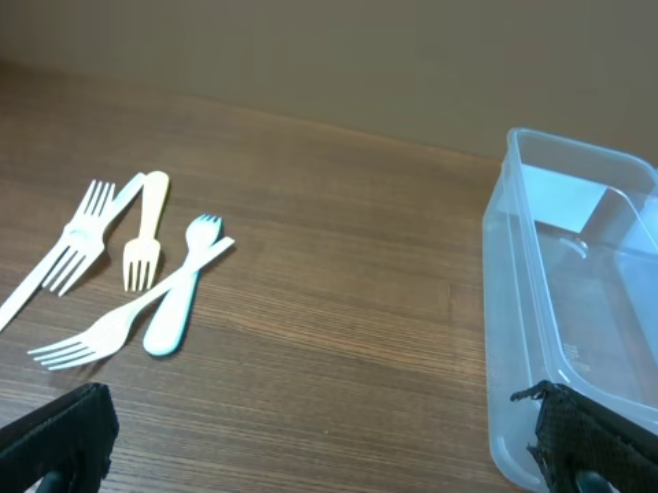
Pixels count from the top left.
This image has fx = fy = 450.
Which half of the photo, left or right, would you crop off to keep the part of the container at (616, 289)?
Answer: left
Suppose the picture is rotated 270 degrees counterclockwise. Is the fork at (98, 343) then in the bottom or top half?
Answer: top
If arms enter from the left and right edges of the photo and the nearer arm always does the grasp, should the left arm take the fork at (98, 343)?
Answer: yes
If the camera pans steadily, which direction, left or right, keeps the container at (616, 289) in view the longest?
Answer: right
